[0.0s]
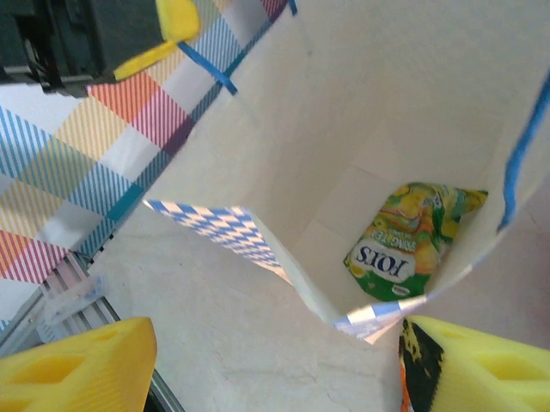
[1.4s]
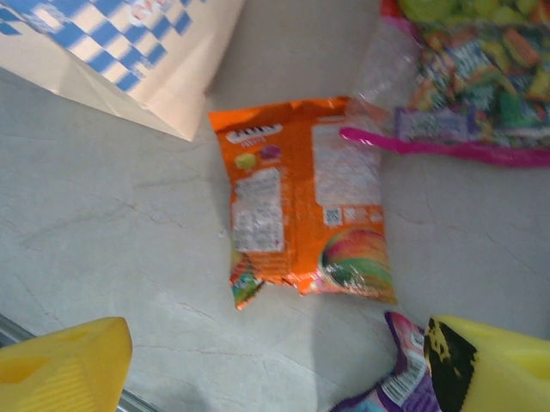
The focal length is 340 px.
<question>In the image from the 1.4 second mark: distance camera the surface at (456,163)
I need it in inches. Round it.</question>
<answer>10 inches</answer>
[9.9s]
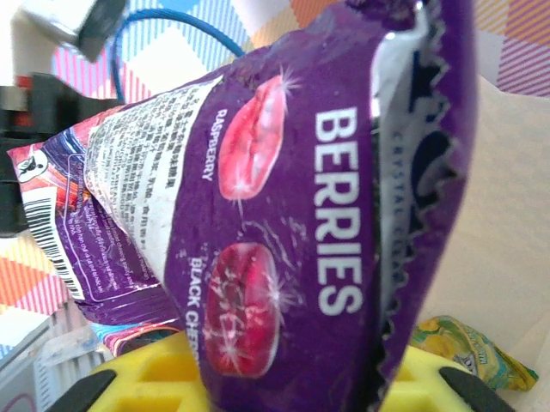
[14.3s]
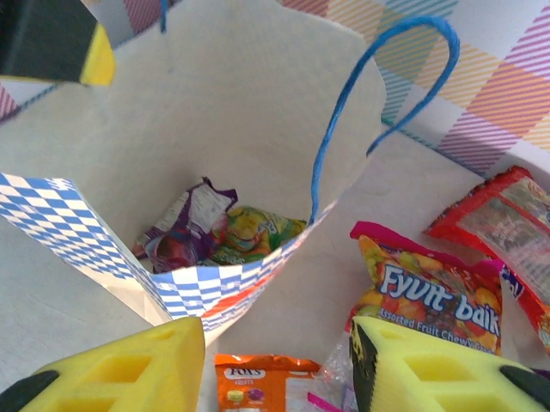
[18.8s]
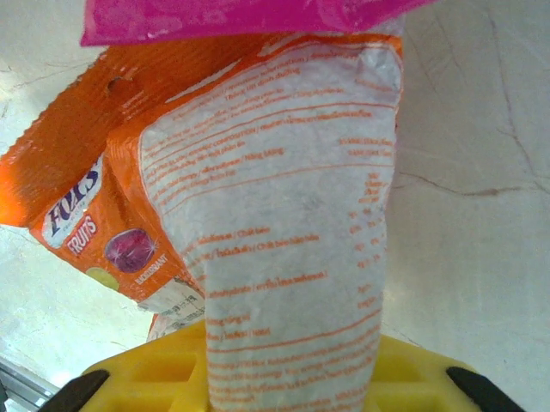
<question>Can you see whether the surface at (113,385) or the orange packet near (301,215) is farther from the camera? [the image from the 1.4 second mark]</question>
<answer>The orange packet near (301,215)</answer>
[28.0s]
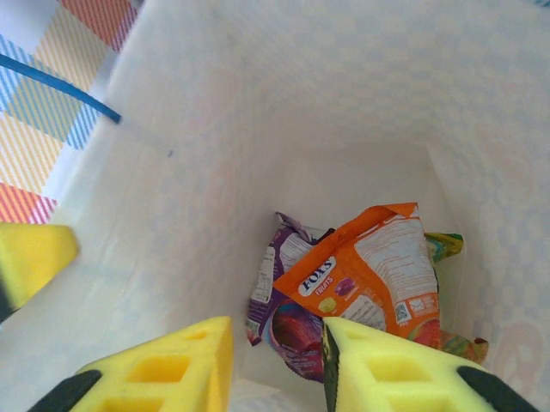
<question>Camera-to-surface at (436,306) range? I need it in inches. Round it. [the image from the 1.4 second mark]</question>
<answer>10 inches</answer>
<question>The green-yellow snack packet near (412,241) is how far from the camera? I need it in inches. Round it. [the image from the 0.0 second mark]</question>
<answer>14 inches</answer>
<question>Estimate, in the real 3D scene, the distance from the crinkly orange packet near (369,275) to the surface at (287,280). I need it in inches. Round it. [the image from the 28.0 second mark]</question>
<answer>3 inches</answer>
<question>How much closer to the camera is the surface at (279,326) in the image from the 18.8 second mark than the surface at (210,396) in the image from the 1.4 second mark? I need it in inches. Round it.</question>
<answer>9 inches</answer>
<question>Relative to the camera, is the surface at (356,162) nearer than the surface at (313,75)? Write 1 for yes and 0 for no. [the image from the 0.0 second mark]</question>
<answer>0</answer>
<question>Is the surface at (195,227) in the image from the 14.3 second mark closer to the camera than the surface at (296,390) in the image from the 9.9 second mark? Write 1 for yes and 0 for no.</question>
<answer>0</answer>
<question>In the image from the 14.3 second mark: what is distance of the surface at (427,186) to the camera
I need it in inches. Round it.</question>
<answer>21 inches</answer>
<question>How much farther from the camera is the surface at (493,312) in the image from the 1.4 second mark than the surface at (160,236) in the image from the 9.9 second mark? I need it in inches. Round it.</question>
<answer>7 inches</answer>
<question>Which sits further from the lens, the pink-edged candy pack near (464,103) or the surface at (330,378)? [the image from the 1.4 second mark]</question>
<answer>The surface at (330,378)</answer>
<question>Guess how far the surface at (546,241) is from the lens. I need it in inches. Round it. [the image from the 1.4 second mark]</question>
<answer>10 inches</answer>
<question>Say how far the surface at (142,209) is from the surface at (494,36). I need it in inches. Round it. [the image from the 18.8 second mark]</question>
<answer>4 inches</answer>
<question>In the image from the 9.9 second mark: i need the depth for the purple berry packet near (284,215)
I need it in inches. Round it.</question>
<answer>2 inches</answer>
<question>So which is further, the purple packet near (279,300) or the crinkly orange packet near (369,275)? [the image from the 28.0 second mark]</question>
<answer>The purple packet</answer>
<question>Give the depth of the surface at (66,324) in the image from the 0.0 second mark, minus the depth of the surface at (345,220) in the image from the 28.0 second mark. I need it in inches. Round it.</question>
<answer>8 inches</answer>
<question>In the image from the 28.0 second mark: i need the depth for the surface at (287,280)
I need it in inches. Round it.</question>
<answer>12 inches</answer>
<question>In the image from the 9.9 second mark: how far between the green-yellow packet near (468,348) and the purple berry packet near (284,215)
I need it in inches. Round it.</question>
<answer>13 inches</answer>
